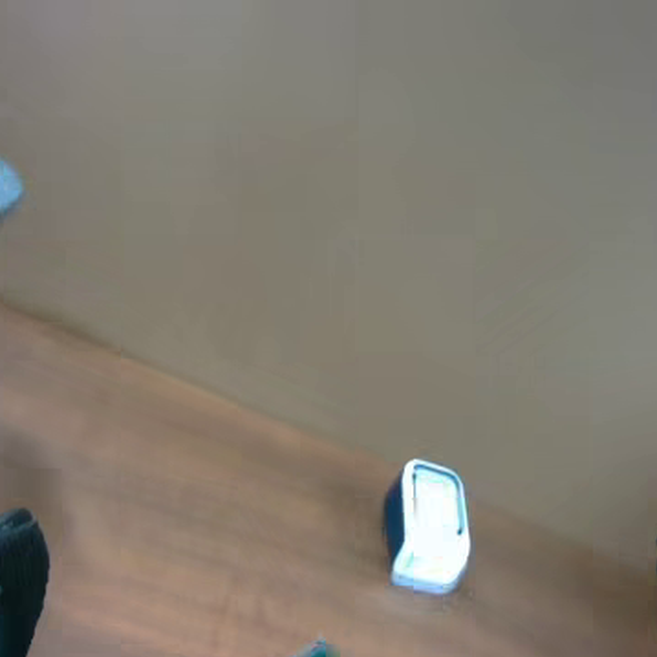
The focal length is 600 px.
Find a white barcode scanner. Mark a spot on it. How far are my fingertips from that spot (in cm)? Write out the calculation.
Where the fingertips would meet: pixel (350, 541), depth ≈ 9.5 cm
White barcode scanner: pixel (425, 515), depth ≈ 70.1 cm
Forward = object depth - fingertip depth = 70.1 - 9.5 = 60.6 cm
Right of the fingertips ≈ 8.3 cm
Down from the fingertips ≈ 18.4 cm
Distance = √(forward² + right² + down²) = √(60.6² + 8.3² + 18.4²) = 63.9 cm
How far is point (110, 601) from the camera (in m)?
0.506
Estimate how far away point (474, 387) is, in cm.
82.5
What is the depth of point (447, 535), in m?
0.697
